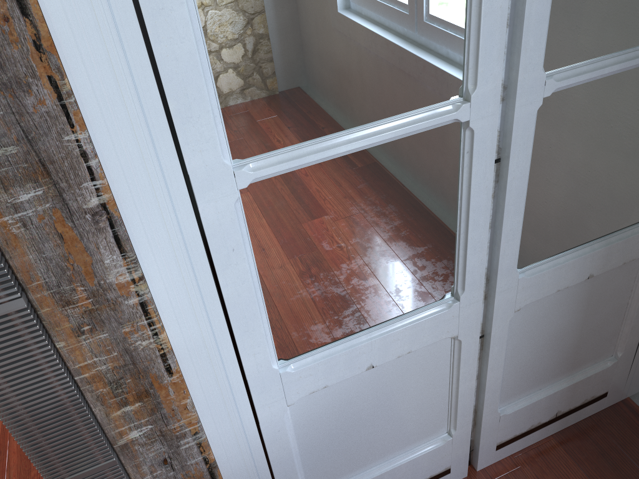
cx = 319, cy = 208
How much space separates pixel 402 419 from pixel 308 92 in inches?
35.0

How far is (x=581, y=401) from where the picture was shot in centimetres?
162

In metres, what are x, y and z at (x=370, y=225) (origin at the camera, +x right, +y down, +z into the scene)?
(0.09, 0.03, 0.97)

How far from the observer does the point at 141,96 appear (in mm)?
693

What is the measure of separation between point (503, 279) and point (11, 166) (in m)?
0.94

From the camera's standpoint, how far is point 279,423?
1.13m

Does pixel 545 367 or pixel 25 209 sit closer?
pixel 25 209

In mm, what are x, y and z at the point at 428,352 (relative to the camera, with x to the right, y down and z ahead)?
(243, 320, 1232)

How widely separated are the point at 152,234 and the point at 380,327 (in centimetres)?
53

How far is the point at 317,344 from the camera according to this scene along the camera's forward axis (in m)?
1.07

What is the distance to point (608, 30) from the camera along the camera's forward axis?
95 cm

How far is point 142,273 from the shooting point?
818 mm

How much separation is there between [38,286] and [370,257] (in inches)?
21.3

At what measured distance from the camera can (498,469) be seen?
1.59 meters

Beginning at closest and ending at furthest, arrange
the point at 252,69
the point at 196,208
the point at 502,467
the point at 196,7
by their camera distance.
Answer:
the point at 196,7 < the point at 252,69 < the point at 196,208 < the point at 502,467

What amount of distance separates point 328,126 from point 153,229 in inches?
11.7

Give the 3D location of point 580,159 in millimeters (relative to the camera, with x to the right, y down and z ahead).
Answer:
(515, -96, 1093)

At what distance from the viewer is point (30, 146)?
26.1 inches

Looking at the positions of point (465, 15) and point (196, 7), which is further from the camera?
point (465, 15)

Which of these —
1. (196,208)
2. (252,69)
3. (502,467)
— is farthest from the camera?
(502,467)

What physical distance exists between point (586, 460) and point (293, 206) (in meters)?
1.29

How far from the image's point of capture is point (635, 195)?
1.23 metres

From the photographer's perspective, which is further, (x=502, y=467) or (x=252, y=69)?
(x=502, y=467)
